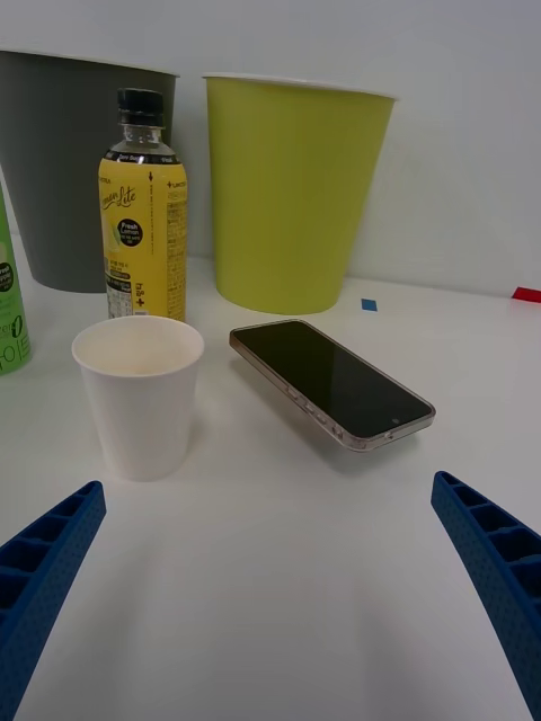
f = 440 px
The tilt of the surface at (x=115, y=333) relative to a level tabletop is 74°.
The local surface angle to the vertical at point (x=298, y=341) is 89°.
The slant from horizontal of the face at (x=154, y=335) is 77°.
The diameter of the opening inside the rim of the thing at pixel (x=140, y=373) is 6.4 cm.
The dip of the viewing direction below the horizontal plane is 30°.
